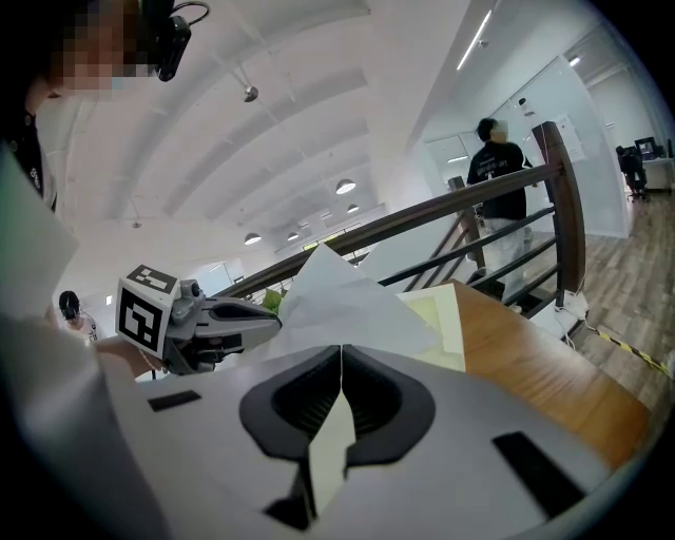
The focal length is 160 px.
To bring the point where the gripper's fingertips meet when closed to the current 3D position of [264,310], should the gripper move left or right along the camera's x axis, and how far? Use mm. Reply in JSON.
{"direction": "left", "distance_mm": 99}

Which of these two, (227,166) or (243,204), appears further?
(243,204)

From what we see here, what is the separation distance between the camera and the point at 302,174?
395.1 centimetres

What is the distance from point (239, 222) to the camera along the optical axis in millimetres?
4725

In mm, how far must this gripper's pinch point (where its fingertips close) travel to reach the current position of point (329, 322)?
76

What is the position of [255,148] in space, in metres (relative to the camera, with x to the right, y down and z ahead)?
(-1.770, -2.500, 2.606)

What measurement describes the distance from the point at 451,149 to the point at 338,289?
4161 mm

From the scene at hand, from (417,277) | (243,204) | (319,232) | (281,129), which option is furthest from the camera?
(319,232)

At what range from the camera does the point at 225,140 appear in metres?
2.10

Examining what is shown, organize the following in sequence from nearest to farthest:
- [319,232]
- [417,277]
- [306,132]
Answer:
[417,277] < [306,132] < [319,232]

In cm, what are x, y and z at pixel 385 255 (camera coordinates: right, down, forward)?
(58.7, -17.4, 207.4)

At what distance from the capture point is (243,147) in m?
2.44

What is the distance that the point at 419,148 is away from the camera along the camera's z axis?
2467mm

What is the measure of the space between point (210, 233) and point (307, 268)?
227.60 inches

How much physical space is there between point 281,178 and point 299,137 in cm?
130.1

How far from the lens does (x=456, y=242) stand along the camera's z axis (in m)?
1.85

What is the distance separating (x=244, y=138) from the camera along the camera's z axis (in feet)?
7.45

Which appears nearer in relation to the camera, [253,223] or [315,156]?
[315,156]

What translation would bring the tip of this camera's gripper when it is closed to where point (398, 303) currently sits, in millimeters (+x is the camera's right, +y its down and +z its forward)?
(71, -14, 66)

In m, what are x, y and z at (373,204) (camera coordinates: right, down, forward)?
(1.247, -2.486, 5.810)

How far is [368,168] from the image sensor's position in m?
4.54

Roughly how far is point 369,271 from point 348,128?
3.35 m

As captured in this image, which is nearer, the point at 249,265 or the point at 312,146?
the point at 312,146

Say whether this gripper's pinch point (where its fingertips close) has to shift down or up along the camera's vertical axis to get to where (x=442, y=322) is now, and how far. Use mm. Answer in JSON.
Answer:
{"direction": "down", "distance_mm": 43}

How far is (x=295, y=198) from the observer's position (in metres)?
4.91

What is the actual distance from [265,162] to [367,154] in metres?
2.77

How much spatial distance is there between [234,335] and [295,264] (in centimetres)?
49.2
